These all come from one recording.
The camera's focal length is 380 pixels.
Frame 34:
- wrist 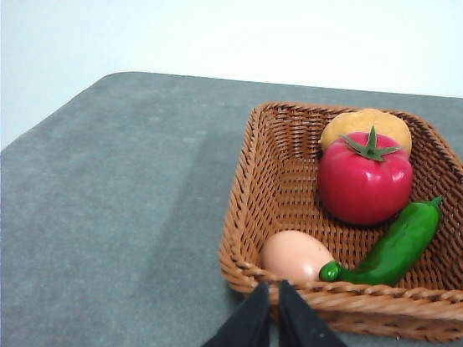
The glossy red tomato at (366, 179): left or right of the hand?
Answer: right
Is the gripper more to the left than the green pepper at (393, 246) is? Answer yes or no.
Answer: yes
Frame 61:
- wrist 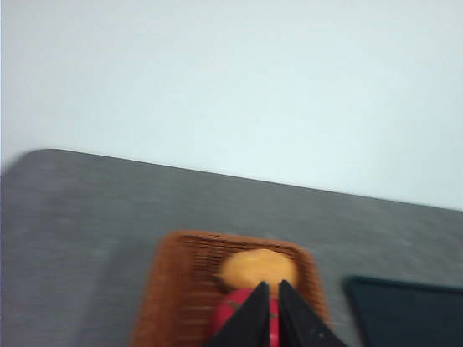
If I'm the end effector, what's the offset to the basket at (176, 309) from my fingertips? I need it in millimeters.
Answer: left by 113 mm, down by 198 mm, forward by 260 mm
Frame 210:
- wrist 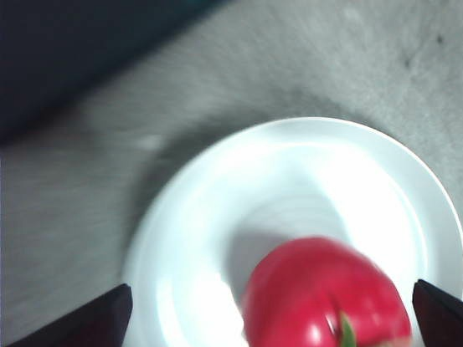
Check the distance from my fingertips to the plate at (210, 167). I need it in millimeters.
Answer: 88 mm
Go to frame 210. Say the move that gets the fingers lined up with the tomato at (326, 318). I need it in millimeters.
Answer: right by 19 mm, down by 21 mm
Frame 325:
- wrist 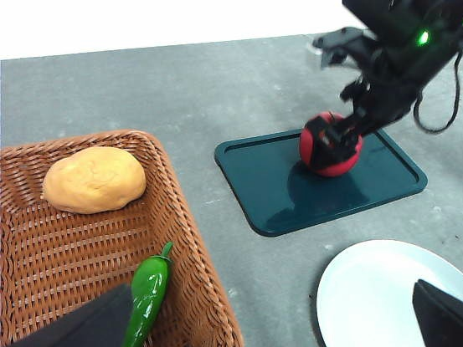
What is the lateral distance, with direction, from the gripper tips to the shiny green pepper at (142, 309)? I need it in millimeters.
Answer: left by 110 mm
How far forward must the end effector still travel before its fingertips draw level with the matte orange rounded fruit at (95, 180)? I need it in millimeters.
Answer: 245 mm
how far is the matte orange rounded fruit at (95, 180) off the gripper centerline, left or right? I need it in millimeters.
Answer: left by 173 mm
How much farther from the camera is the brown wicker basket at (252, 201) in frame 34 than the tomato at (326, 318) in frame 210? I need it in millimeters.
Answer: 139 mm
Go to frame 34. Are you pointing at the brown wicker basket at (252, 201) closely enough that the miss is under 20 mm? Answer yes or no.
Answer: no
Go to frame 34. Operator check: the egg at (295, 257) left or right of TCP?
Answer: right
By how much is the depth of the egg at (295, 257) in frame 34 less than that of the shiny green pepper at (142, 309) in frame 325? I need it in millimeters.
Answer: 74 mm
